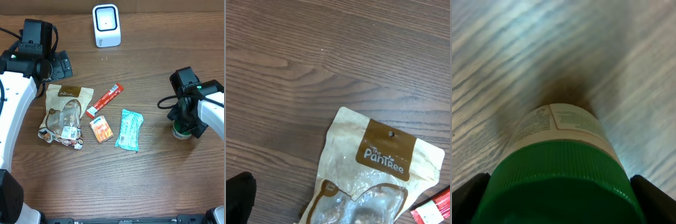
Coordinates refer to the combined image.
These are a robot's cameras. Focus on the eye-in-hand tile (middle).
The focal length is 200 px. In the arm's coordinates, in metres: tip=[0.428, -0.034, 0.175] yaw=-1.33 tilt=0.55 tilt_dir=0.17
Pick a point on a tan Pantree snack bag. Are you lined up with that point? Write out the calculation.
Tan Pantree snack bag: pixel (374, 165)
Where the gripper would land: (353, 151)
Offset right in the picture ≈ 0.026 m
Offset up in the picture ≈ -0.017 m
Picture right, in the arm's axes = (cos(yaw), sin(yaw)) = (cos(-1.33), sin(-1.33)) = (0.238, -0.971)
Picture up, in the arm's axes = (-sin(yaw), cos(yaw)) = (0.971, 0.238)
Move = offset right × picture right + offset up × picture up = 0.026 × (0.238, -0.971) + (-0.017) × (0.971, 0.238) = (-0.010, -0.029) m
Target = tip + move = (0.428, -0.034) + (-0.010, -0.029) = (0.418, -0.063) m
Distance to move = √((-0.010)² + (-0.029)²) = 0.031 m
Lined up (within 0.02 m)? 0.031 ≥ 0.02, so no
